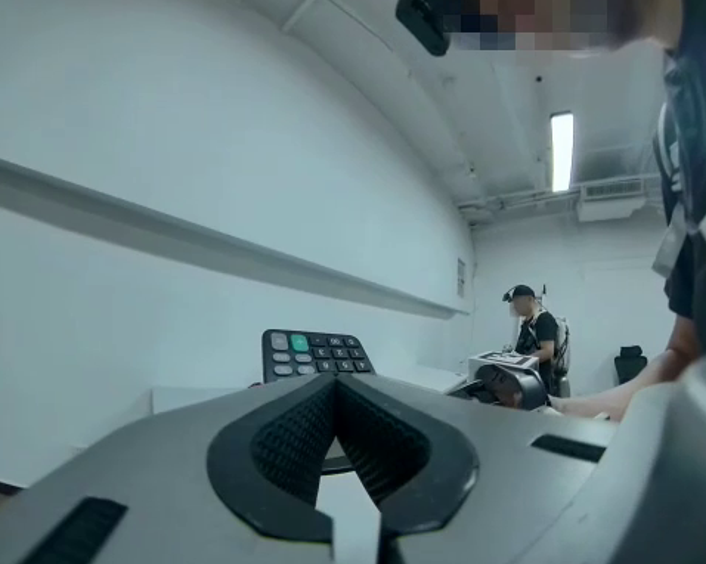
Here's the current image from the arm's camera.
| farther from viewpoint point [347, 287] vs the calculator at [316, 353] | point [347, 287] |
| point [127, 186] z distance from camera (mm) | 479 |
| camera proximity point [473, 107] vs point [291, 337] | point [291, 337] |
| point [139, 353] z distance from camera (mm) | 622 |
